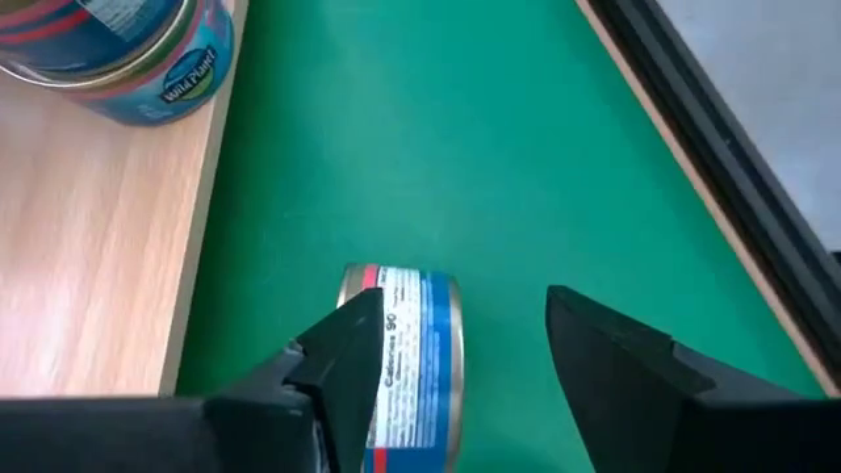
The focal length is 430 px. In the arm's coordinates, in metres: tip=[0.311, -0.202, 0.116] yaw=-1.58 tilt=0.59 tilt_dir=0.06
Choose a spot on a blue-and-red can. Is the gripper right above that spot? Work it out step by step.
Blue-and-red can: pixel (71, 37)
Going straight down, the gripper lands at: (455, 318)
Error right in the image ≈ -0.124 m
Error up in the image ≈ 0.087 m
Image right, in the arm's axes = (cos(yaw), sin(yaw)) = (cos(-1.58), sin(-1.58)) = (-0.009, -1.000)
Image up, in the arm's axes = (-sin(yaw), cos(yaw)) = (1.000, -0.009)
Move = error right × image right + error up × image up = -0.124 × (-0.009, -1.000) + 0.087 × (1.000, -0.009) = (0.088, 0.123) m
Target = tip + move = (0.311, -0.202) + (0.088, 0.123) = (0.399, -0.079) m
Length of the move = √(0.088² + 0.123²) = 0.151 m
Lined up (within 0.02 m)? 0.151 ≥ 0.02, so no
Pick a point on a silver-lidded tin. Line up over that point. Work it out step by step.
Silver-lidded tin: pixel (415, 422)
Going straight down, the gripper lands at: (455, 318)
Error right in the image ≈ -0.013 m
Error up in the image ≈ -0.033 m
Image right, in the arm's axes = (cos(yaw), sin(yaw)) = (cos(-1.58), sin(-1.58)) = (-0.009, -1.000)
Image up, in the arm's axes = (-sin(yaw), cos(yaw)) = (1.000, -0.009)
Move = error right × image right + error up × image up = -0.013 × (-0.009, -1.000) + (-0.033) × (1.000, -0.009) = (-0.033, 0.013) m
Target = tip + move = (0.311, -0.202) + (-0.033, 0.013) = (0.278, -0.189) m
Length of the move = √((-0.033)² + 0.013²) = 0.035 m
Lined up already (within 0.02 m)? 0.035 ≥ 0.02, so no
